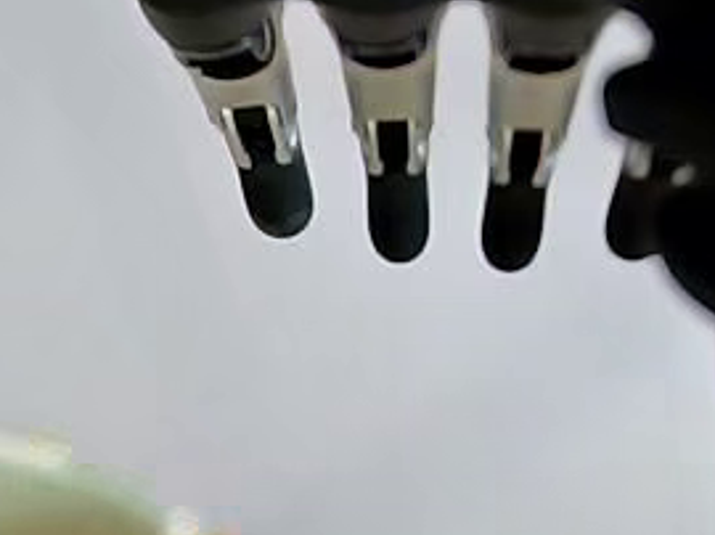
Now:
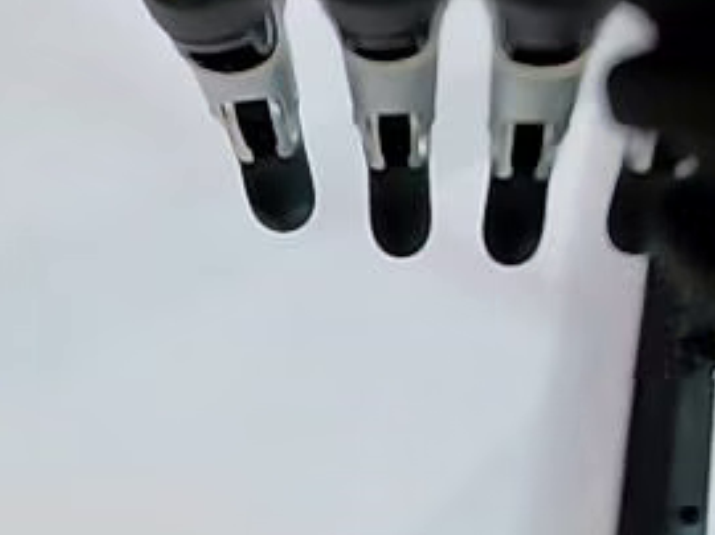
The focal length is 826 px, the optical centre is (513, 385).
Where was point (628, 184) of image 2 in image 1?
on the gripper
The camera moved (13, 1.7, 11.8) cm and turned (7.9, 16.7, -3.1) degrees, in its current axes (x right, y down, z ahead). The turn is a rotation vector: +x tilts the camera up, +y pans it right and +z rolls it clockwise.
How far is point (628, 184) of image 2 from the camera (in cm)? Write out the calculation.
In image 1: it moves with the camera, so can't triangulate
Depth by eye ≈ 13.3 cm
